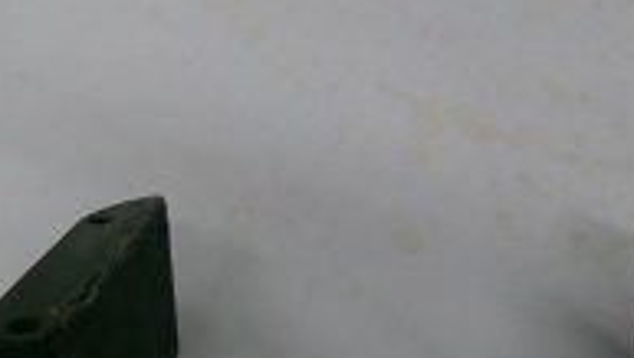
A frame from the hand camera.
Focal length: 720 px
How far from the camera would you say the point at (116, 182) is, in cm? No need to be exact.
Roughly 12 cm.

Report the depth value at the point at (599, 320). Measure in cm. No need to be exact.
Around 11 cm.

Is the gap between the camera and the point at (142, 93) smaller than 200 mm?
yes

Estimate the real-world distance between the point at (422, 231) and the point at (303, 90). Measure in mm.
35 mm

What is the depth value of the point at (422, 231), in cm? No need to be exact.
Looks like 12 cm.

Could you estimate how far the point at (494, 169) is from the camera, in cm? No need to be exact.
It's roughly 12 cm from the lens.

